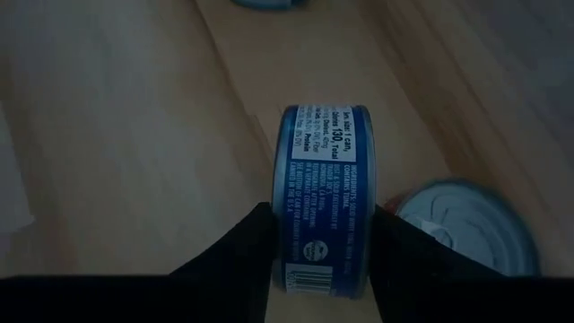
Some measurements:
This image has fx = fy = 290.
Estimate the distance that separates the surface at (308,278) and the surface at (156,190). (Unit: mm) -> around 121 millimetres
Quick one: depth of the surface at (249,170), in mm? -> around 187 millimetres
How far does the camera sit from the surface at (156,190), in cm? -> around 17.8 centimetres
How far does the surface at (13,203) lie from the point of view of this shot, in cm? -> around 16.9 centimetres
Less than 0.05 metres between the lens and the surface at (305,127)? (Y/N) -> N
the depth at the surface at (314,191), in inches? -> around 3.6 inches
